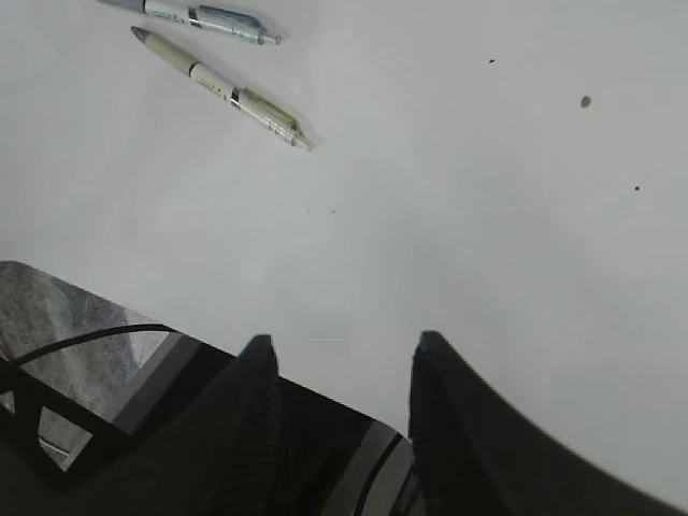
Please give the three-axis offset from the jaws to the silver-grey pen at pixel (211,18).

left 0.079 metres; up 0.060 metres; forward 0.275 metres

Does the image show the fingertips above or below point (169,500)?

above

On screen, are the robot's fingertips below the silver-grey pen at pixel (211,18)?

yes

